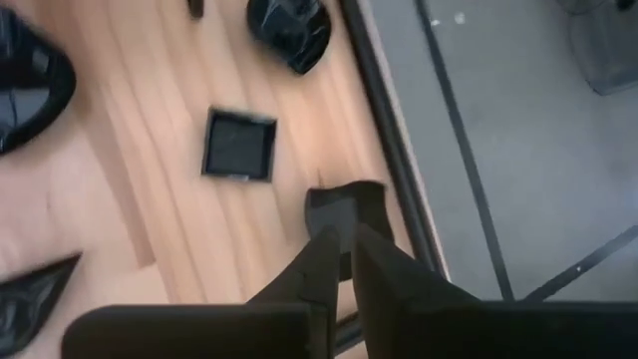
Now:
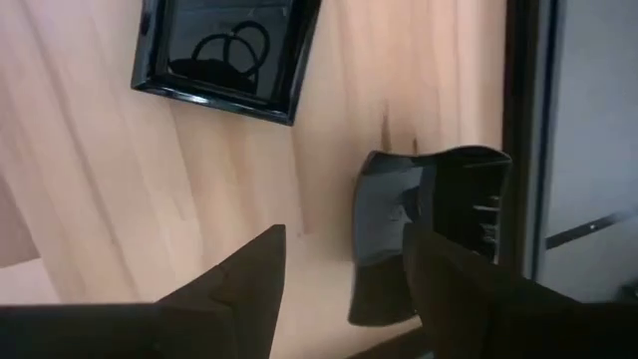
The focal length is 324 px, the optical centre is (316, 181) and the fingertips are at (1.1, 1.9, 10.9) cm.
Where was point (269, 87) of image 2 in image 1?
[258, 169]
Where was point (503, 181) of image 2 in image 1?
[385, 197]
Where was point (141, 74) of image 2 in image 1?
[203, 169]
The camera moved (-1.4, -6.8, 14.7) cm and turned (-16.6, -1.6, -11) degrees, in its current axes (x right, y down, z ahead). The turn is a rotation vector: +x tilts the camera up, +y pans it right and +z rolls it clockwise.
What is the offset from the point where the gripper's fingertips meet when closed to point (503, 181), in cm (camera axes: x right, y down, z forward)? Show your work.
Same point in image 1: (385, 197)
Lens distortion: small
Corrected for the turn = (385, 197) rotated by (16.6, 1.6, 11) degrees = (401, 116)
Shift in x = 401 - 503 = -102 px
Pixels from centre = 401 - 316 = 85 px
Depth = (focal length × move right - pixels from centre × move ahead) / shift = (324 × (-1.4) - 85 × 14.7) / (-102) = (-453.6 - 1249.5) / (-102) = -1703.1 / (-102) = 16.7 cm
Right of the camera ≈ 9.8 cm
Down from the camera ≈ 0.0 cm
From the fingertips = (right, down, depth) - fingertips = (9.8, 0.0, 16.7) - (1.1, 1.9, 10.9) = (8.7, -1.9, 5.8) cm
Is that point where the fingertips would close? no
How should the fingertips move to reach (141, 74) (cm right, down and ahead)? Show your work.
Same point in image 1: (203, 169)
Lens distortion: small
Corrected for the turn = (203, 169) rotated by (16.6, 1.6, 11) degrees = (220, 50)
Shift in x = 220 - 141 = 79 px
Pixels from centre = 220 - 316 = -96 px
Depth = (focal length × move right - pixels from centre × move ahead) / shift = (324 × (-1.4) - (-96) × 14.7) / 79 = (-453.6 - (-1411.2)) / 79 = 957.6 / 79 = 12.1 cm
Right of the camera = (x - centre x) × depth / focal length = (141 - 316) × 12.1 / 324 = -6.5 cm
Down from the camera = (y - centre y) × depth / focal length = (74 - 181) × 12.1 / 324 = -4.0 cm
From the fingertips = (right, down, depth) - fingertips = (-6.5, -4.0, 12.1) - (1.1, 1.9, 10.9) = (-7.6, -5.9, 1.2) cm
Is that point where the fingertips would close? no
